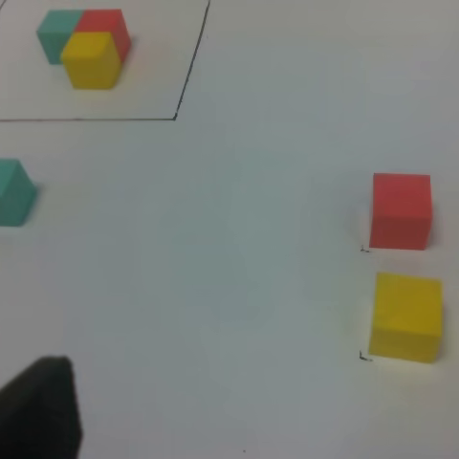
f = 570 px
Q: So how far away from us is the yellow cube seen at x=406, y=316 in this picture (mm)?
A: 323 mm.
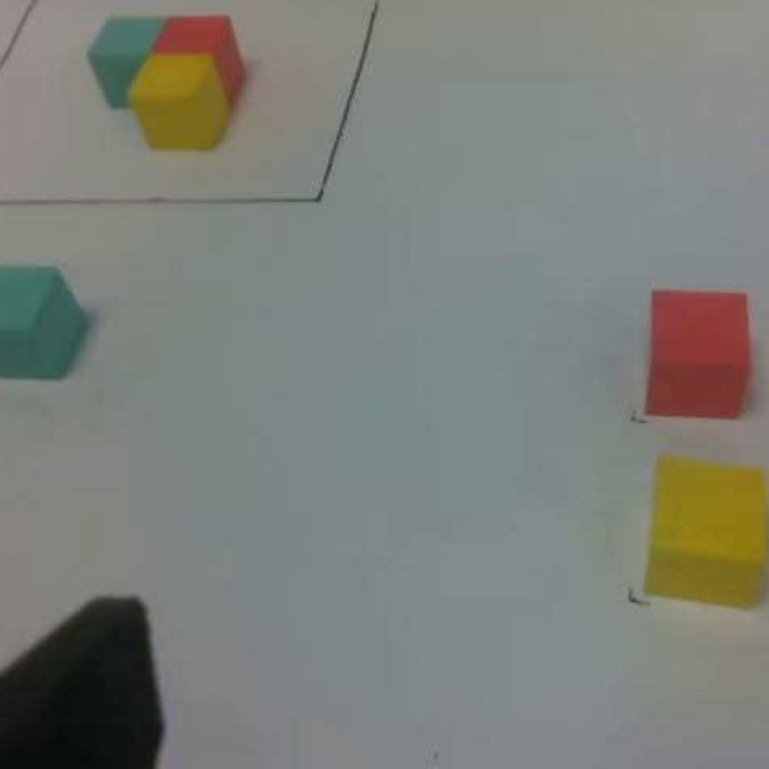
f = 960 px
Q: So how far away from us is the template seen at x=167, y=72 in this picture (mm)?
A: 496 mm.
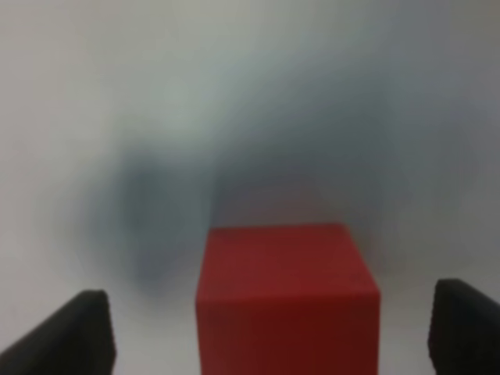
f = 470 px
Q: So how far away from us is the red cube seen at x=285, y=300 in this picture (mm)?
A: 103 mm.
